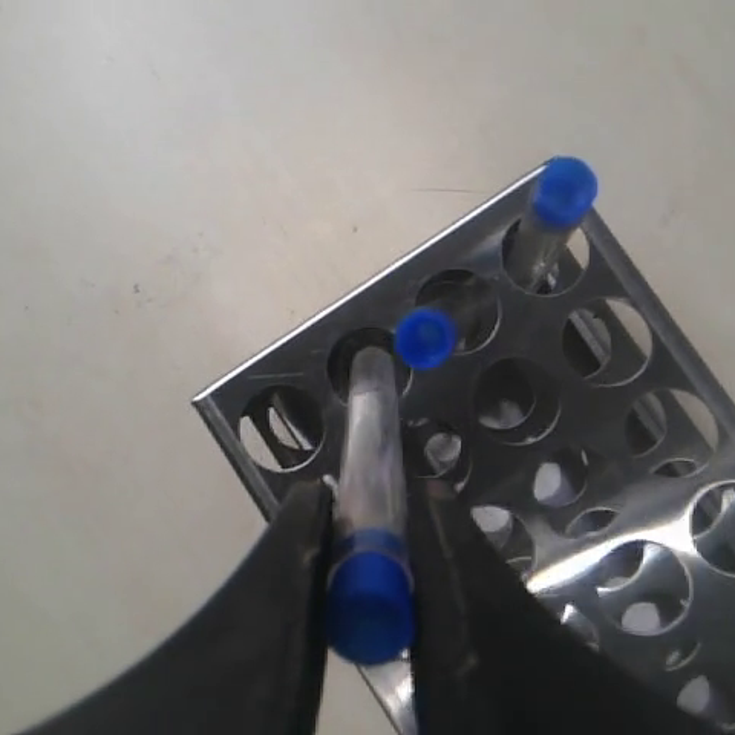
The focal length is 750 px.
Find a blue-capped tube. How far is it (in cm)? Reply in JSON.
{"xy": [564, 192], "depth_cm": 14.6}
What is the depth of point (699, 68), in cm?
25.8
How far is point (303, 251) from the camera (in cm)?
26.2
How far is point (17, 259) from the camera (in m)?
0.27
